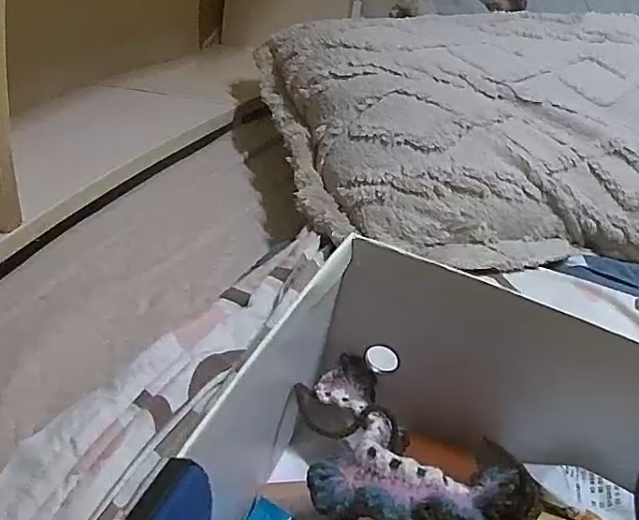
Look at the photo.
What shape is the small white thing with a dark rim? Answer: Round, like a disc.
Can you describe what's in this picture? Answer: An open white box holding a fuzzy multicoloured object and other items sits on patterned fabric, with a fluffy beige cushion behind it and a pale wooden shelf to the left.
What's the depth to the white box at column 574, row 340? Answer: around 26.2 centimeters
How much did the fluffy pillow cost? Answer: I can't tell its price from the photo.
Between the wooden shelf at column 50, row 40 and the spot at column 449, row 136, how far is it? Answer: around 52.6 centimeters
How far away does the wooden shelf at column 50, row 40 sit from the point where this was shot? Answer: around 65.3 centimeters
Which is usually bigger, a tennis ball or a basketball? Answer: A basketball is bigger than a tennis ball.
